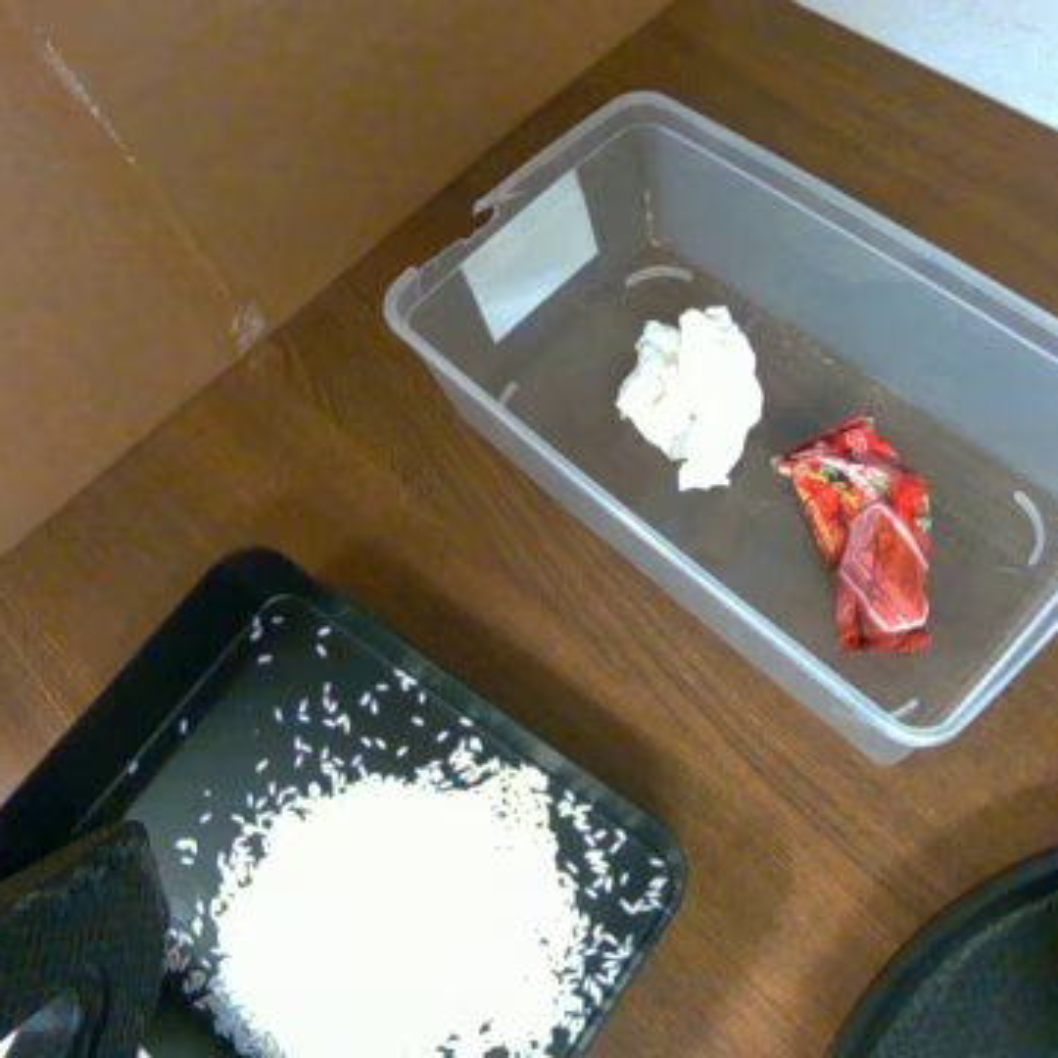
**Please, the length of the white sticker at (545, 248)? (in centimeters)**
7.9 cm

